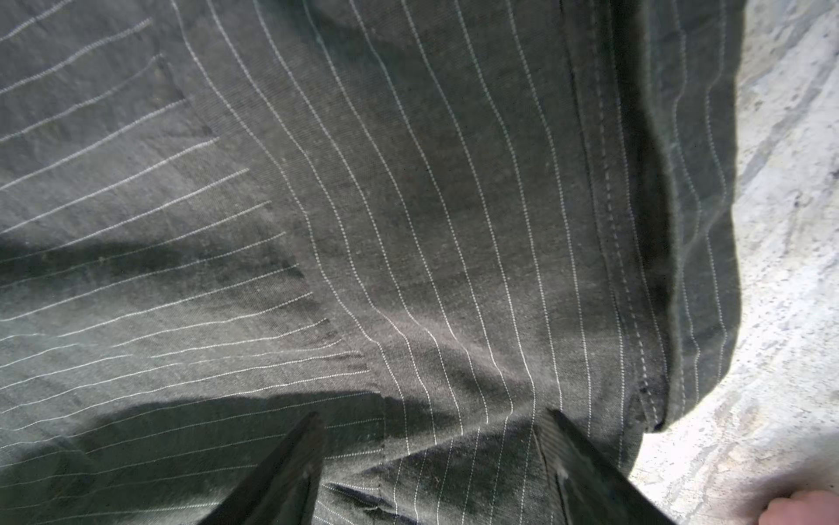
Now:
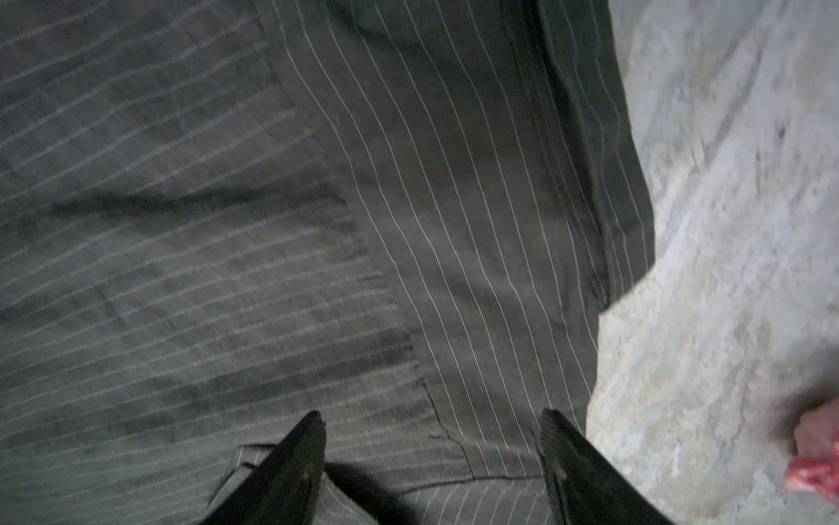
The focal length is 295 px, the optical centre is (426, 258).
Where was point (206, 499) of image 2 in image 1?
out of view
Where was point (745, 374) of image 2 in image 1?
[717, 455]
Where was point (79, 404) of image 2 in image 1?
out of view
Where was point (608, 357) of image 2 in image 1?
hidden
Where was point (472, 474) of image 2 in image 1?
out of view
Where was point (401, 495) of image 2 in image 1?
out of view
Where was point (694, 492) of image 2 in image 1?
out of view
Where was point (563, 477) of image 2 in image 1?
on the gripper
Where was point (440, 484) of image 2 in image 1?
out of view
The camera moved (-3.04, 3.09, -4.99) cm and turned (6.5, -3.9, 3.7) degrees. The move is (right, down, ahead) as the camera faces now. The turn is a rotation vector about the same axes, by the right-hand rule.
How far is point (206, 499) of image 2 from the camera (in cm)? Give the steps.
Same point in image 1: out of view, so can't triangulate
Depth ≈ 23.1 cm
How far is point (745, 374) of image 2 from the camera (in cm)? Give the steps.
Same point in image 1: (717, 455)
Lens distortion: small, but non-square pixels can throw off triangulation
Depth ≈ 17.1 cm
